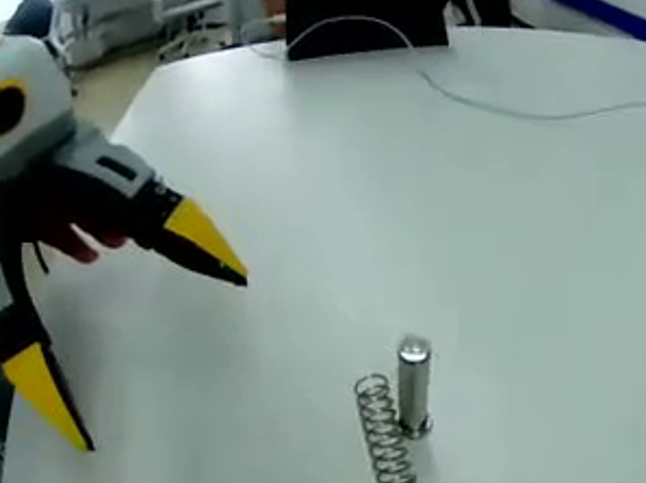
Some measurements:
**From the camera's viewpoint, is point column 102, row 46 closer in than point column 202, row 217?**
nope

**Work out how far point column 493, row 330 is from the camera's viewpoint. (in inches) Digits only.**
8.6

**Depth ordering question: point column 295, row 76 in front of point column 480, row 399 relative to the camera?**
nope

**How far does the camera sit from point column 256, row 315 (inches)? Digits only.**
9.8

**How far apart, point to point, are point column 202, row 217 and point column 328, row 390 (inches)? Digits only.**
3.9

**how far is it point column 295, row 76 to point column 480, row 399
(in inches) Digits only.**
17.7

